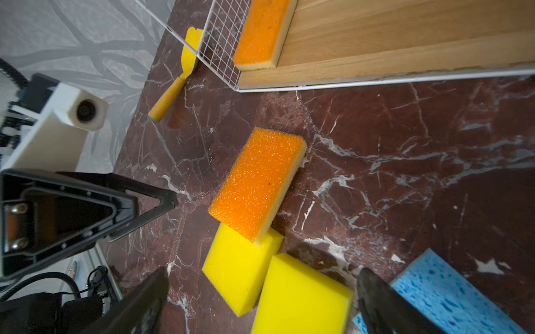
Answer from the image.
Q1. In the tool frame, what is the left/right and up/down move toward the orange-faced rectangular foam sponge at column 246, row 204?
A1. left 1.3 cm, then down 3.3 cm

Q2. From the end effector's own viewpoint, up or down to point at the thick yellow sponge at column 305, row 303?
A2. down

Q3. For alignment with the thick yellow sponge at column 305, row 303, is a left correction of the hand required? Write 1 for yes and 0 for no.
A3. 0

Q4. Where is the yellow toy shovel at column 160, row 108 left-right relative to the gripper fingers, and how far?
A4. left 20.7 cm

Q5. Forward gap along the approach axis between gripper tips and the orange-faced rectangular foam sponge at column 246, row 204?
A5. ~9.8 cm

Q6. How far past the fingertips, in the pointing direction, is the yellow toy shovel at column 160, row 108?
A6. ~35.1 cm

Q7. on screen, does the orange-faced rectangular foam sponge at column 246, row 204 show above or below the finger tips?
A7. above

